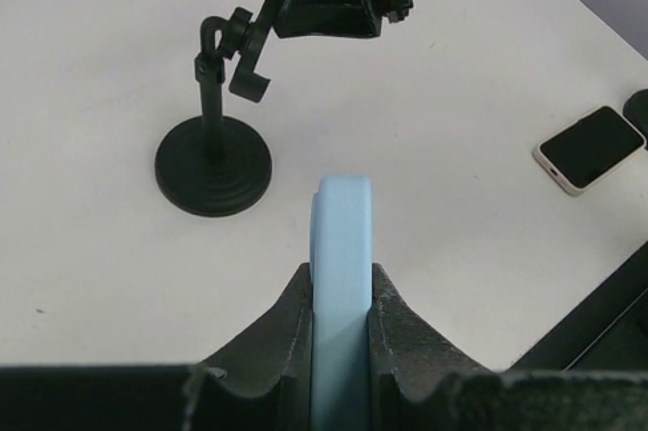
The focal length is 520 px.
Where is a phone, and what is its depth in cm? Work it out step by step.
Pixel: (592, 146)
Edges: (573, 125), (608, 173)
Apparent size = √((608 - 573)² + (173 - 125)²) = 59 px
Real size ≈ 7.2 cm
Distance from the camera = focal length × real size / apparent size = 520 × 7.2 / 59 = 63.5 cm
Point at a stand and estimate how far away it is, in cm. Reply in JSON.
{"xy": [211, 159], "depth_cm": 49.5}
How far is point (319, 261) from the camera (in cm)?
11.3
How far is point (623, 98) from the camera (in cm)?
68.7
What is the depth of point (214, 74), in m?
0.39
